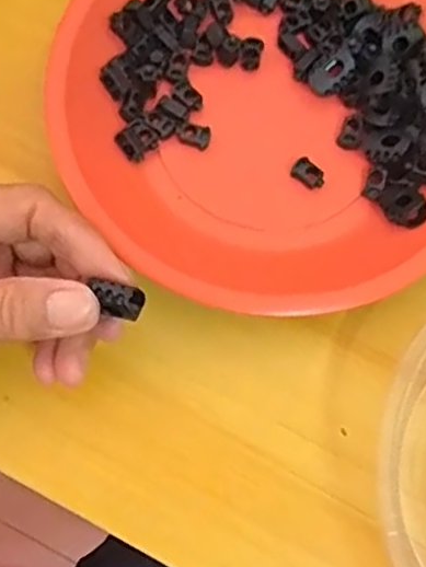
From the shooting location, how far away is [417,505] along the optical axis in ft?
0.978

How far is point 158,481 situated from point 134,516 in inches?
0.68

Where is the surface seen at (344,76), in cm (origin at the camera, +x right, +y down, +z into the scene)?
(6.0, -9.4, 33.2)

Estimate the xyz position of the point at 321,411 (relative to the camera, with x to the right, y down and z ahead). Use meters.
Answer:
(0.047, 0.055, 0.305)

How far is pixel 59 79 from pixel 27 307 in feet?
0.392

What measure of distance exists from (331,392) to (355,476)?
0.121ft

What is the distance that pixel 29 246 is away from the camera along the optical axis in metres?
0.270

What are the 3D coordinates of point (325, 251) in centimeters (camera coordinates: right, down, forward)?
(5.0, -1.4, 31.7)

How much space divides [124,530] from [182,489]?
29 millimetres

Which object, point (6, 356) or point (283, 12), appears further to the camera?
point (283, 12)

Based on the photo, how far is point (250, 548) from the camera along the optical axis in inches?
11.40

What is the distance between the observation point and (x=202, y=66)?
341 millimetres

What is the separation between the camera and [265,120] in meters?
0.336

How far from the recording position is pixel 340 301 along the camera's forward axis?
0.964ft

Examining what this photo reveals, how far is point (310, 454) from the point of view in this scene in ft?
0.984

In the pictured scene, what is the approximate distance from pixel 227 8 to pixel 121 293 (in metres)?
0.173

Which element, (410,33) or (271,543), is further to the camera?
(410,33)

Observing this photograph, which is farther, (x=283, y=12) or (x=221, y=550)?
(x=283, y=12)

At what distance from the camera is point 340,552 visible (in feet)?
0.945

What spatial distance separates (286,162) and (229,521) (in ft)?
0.532

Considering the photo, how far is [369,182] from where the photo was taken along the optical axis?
326 mm
